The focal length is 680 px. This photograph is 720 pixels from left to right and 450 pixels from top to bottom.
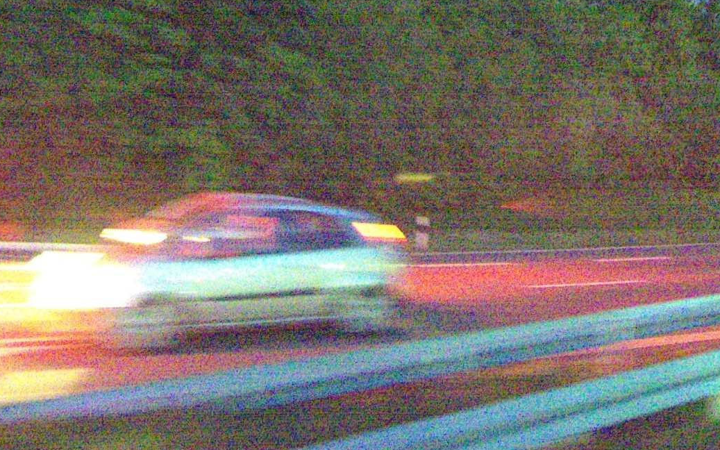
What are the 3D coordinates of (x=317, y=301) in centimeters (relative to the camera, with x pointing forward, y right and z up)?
(715, -45, -76)

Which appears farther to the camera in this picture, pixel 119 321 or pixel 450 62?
pixel 450 62

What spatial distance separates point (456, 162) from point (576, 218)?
665 cm

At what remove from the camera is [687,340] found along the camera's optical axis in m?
8.48

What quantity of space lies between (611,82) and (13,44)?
1280 inches

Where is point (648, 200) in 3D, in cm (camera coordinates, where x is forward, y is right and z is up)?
(3410, 1393, 118)

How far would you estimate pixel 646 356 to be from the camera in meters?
7.38

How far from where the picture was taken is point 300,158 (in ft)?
93.0

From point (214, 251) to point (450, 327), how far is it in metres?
3.33

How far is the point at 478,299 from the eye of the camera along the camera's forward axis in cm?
1074

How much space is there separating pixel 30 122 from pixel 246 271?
18498 mm

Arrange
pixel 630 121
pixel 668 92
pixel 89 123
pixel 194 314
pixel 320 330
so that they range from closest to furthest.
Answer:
pixel 194 314
pixel 320 330
pixel 89 123
pixel 630 121
pixel 668 92

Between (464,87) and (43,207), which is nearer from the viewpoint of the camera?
(43,207)

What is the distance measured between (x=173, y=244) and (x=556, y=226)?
24.6 metres

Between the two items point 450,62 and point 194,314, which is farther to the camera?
point 450,62

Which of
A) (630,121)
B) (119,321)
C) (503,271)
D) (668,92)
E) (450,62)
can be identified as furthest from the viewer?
(668,92)

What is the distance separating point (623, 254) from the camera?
21.1m

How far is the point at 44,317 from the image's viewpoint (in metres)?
7.60

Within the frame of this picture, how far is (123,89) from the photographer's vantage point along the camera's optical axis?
22.0 meters

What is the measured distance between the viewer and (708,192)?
3686 centimetres

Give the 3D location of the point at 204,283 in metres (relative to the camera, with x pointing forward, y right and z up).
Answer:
(6.53, -1.51, -0.55)

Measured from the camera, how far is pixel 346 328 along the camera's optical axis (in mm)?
7749

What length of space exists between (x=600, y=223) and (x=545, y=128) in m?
4.80
